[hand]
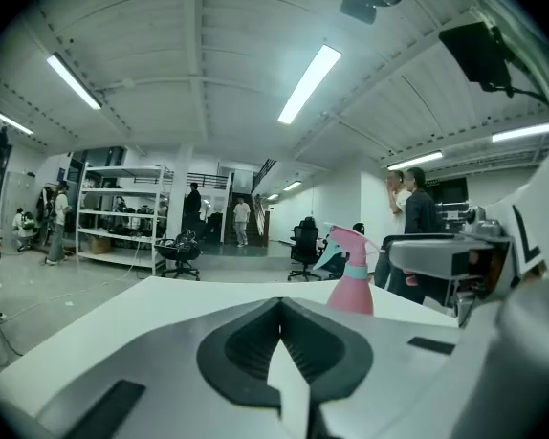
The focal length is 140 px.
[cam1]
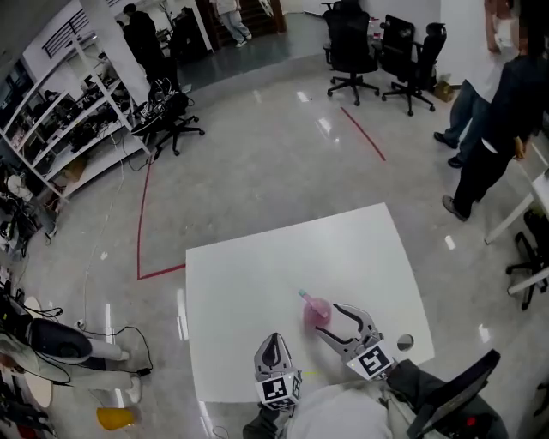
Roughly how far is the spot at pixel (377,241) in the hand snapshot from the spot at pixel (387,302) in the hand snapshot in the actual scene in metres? Close to 3.38 m.
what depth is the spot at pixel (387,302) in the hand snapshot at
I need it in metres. Looks like 0.36 m.
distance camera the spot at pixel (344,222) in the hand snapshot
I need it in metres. 3.25 m, roughly.
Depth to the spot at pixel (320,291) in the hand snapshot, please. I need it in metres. 0.45 m.
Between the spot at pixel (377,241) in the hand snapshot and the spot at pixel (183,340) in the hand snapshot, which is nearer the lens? The spot at pixel (183,340) in the hand snapshot is closest.
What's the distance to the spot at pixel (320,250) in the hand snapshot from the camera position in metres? Roughly 3.07 m from the viewpoint.
